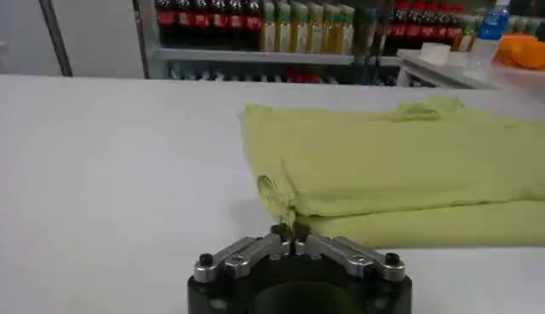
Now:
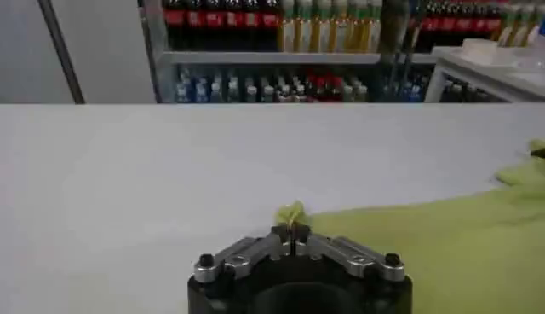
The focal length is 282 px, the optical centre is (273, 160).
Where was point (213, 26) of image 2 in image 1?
[201, 26]
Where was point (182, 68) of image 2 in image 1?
[173, 65]
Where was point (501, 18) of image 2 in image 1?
[461, 27]
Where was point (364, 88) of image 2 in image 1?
hidden
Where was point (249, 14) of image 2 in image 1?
[234, 17]
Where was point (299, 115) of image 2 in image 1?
[261, 90]
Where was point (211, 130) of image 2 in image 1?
[188, 97]
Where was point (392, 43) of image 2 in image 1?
[363, 46]
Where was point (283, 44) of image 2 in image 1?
[264, 45]
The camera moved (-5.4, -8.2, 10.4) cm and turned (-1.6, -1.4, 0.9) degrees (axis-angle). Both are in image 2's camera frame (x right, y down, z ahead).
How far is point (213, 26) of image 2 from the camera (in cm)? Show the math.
Match in image 1: (201, 26)
Lens distortion: small
Without the rotation = (201, 26) rotated by (1.6, 1.4, -0.9) degrees = (205, 18)
Parallax in x = 205 − 213 = -8 px, too small to triangulate
Depth ≈ 106.9 cm
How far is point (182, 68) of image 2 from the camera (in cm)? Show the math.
Match in image 1: (173, 65)
Lens distortion: small
Without the rotation = (173, 65) rotated by (1.6, 1.4, -0.9) degrees = (178, 59)
Parallax in y = 59 − 68 = -9 px, too small to triangulate
Depth ≈ 135.7 cm
